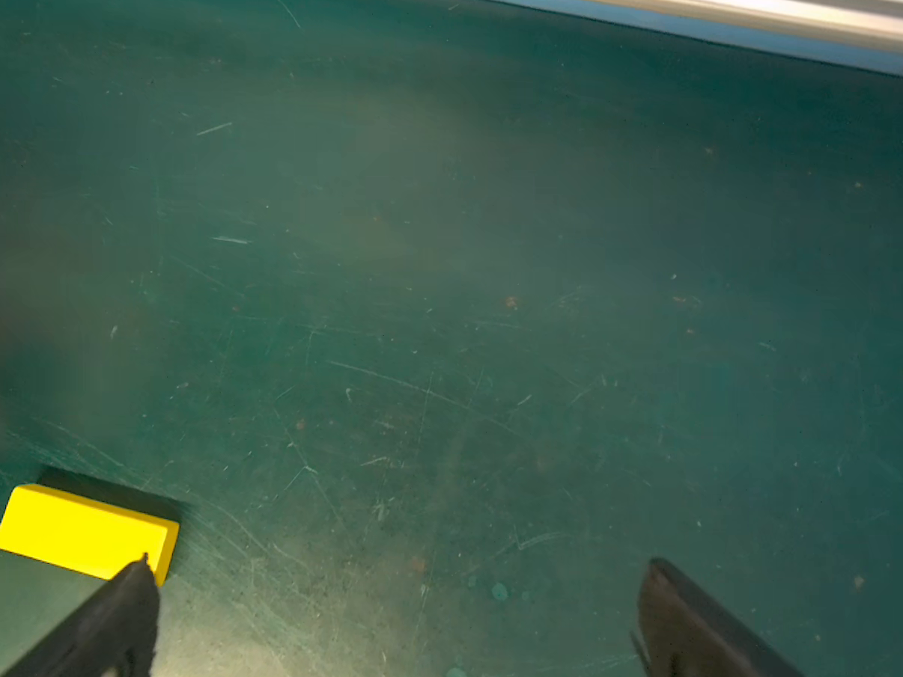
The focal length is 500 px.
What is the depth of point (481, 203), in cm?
32.0
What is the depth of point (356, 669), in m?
0.26
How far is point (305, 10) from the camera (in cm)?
36.0
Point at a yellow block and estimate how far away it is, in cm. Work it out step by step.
Pixel: (62, 529)
Opposite edges: (4, 513), (170, 559)
Apparent size = sqrt((170 - 4)^2 + (559 - 513)^2) = 172 px
True size ≈ 9.4 cm
Depth = focal length * true size / apparent size = 500 * 9.4 / 172 = 27.3 cm
